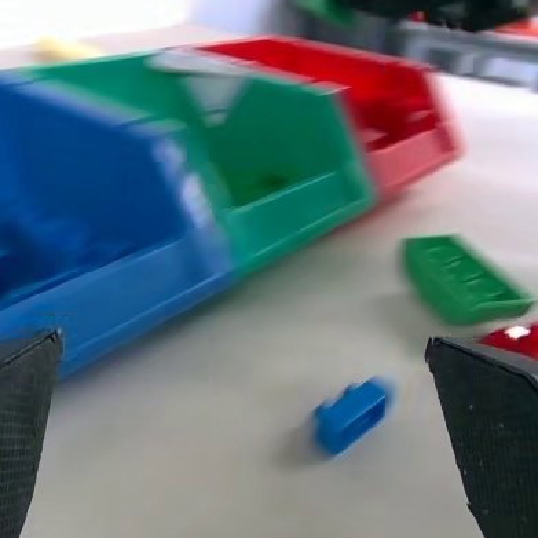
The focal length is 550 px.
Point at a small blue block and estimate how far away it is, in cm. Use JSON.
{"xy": [344, 420], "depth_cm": 18.3}
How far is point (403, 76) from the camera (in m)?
0.39
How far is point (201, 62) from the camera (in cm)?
34.7
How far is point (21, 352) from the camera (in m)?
0.08
